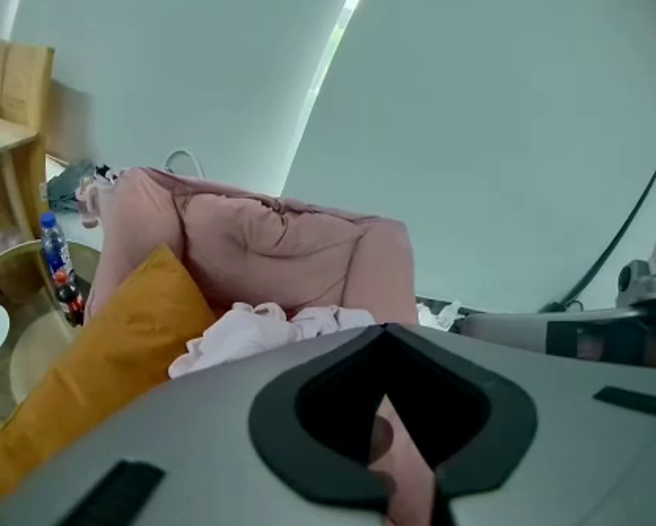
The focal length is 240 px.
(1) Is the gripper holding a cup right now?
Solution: No, there's no cup in the gripper.
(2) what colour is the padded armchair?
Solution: The padded armchair is pink.
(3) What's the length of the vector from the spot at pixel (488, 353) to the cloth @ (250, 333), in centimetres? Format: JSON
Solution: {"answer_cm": 33.5}
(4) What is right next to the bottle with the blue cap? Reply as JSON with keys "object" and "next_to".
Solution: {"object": "bottle with the blue cap", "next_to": "bottle with the red cap"}
